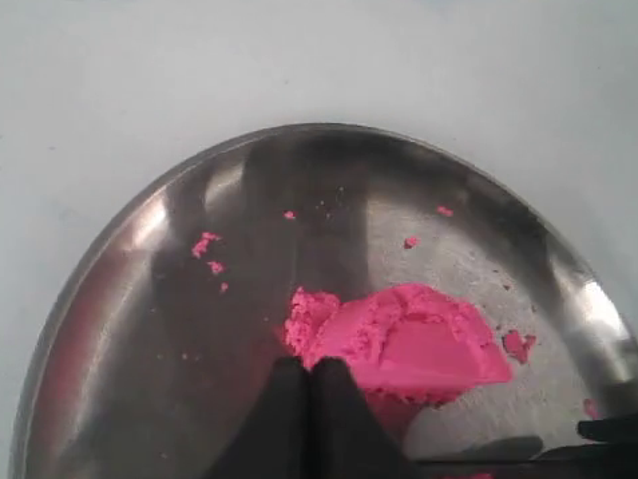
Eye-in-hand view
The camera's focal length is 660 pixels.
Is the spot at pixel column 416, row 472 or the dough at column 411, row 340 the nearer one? The spot at pixel column 416, row 472.
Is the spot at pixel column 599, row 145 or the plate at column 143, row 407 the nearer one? The plate at column 143, row 407.
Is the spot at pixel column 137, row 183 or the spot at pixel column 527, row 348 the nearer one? The spot at pixel column 137, row 183.
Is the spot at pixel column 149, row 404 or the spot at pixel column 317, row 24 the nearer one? The spot at pixel column 149, row 404.
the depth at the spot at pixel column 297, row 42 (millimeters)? 307 mm.
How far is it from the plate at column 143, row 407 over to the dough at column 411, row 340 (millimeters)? 90 mm.
